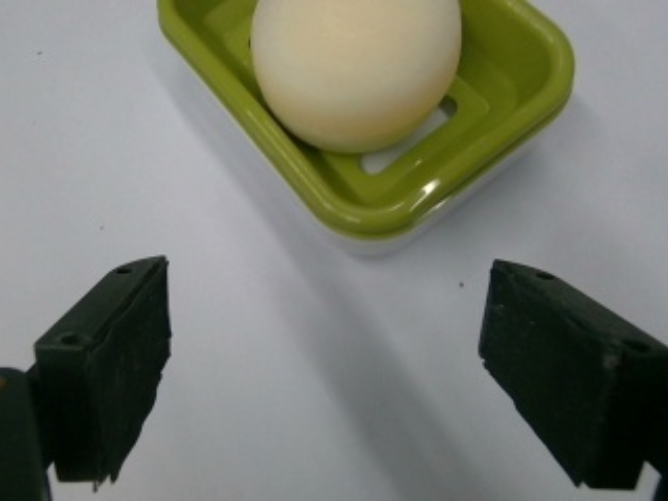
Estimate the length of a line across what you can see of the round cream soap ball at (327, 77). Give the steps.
Physical size ≈ 6.2 cm
Opposite edges: (255, 77), (454, 77)
Apparent size = 454 − 255 = 199 px
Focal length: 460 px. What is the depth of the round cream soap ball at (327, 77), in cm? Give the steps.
Depth = focal length × physical size ÷ apparent size = 460 × 6.2 ÷ 199 = 14.3 cm
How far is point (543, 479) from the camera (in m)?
0.14
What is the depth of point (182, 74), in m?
0.19
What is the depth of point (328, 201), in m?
0.14
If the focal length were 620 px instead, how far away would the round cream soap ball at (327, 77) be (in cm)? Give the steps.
Depth = focal length × physical size ÷ apparent size = 620 × 6.2 ÷ 199 = 19.3 cm
